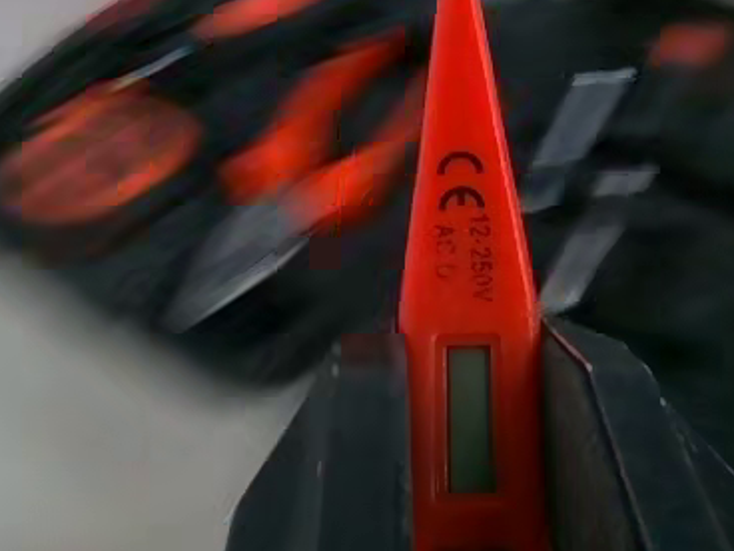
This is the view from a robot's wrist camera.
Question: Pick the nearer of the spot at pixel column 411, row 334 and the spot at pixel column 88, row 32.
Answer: The spot at pixel column 411, row 334.

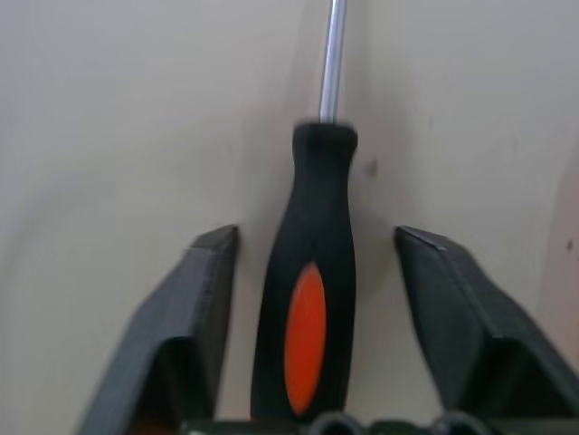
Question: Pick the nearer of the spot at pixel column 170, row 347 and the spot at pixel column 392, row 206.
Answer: The spot at pixel column 170, row 347.

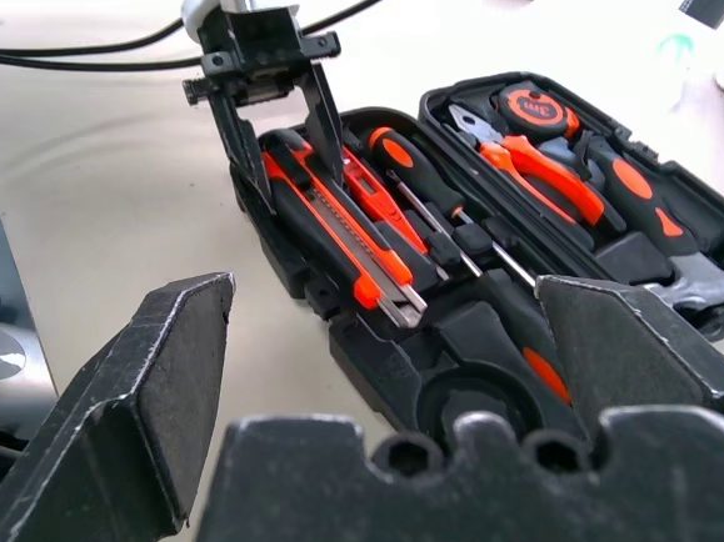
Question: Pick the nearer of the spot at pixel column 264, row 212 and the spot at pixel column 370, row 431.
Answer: The spot at pixel column 370, row 431.

